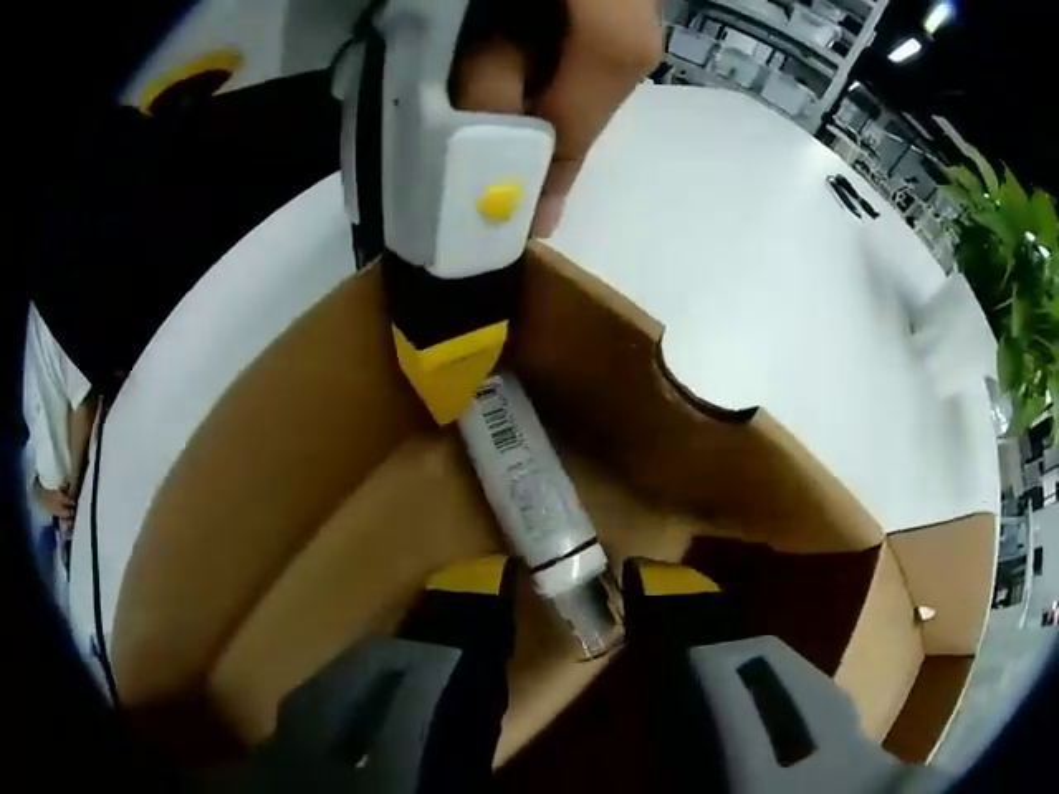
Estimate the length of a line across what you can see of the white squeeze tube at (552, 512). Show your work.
Physical span: about 2.8 cm
Edges: (507, 535), (578, 499)
Apparent span = sqrt((578 - 507)^2 + (535 - 499)^2) = 80 px
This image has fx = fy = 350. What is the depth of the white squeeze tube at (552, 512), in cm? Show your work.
Distance = focal length * physical span / apparent span = 350 * 2.8 / 80 = 12.2 cm
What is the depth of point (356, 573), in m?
0.122
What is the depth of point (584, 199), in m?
0.235
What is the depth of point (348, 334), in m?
0.088
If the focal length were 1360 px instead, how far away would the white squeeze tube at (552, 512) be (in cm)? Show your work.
Distance = focal length * physical span / apparent span = 1360 * 2.8 / 80 = 47.6 cm
